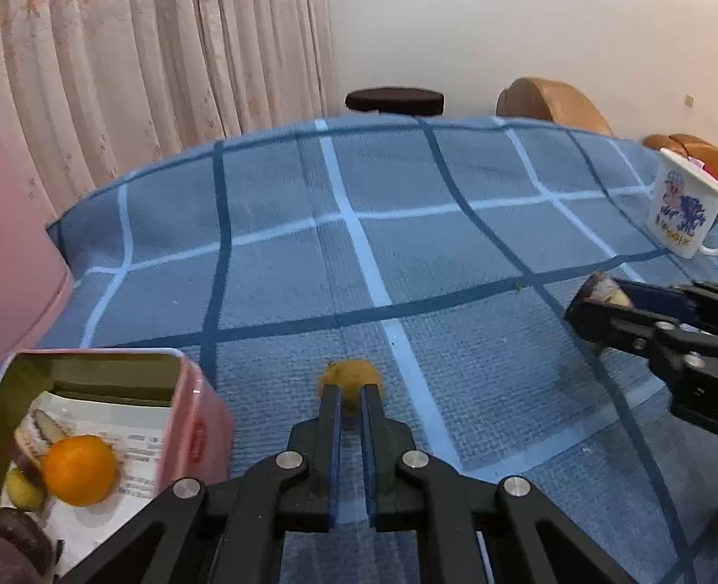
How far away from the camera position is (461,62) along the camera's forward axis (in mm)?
1897

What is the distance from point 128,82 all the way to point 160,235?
3.146 ft

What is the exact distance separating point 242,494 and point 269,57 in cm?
194.6

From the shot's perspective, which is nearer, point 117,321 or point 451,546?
point 451,546

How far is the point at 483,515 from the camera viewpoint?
0.06 m

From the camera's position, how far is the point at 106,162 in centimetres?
74.8

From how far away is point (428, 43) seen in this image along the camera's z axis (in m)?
1.86

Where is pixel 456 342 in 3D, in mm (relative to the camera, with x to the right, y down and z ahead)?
(53, 27, 172)

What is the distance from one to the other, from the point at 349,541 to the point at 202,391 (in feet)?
0.27

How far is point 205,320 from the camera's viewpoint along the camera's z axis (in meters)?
0.19

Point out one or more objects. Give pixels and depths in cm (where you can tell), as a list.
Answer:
- small yellow-green fruit [23,488]
- small yellow-orange fruit [351,376]: 13.6 cm
- white printed mug [687,213]
- pink tin box [197,412]: 10.6 cm

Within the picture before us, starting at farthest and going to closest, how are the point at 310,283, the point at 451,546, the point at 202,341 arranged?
the point at 310,283 > the point at 202,341 > the point at 451,546

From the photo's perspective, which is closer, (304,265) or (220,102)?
(304,265)

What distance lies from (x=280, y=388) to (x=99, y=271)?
233 millimetres

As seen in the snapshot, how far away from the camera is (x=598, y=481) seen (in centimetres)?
10.4

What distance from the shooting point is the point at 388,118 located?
313mm

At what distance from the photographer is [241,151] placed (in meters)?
0.28

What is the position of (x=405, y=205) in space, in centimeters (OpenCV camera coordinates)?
(4.0, -7.5, 27.8)
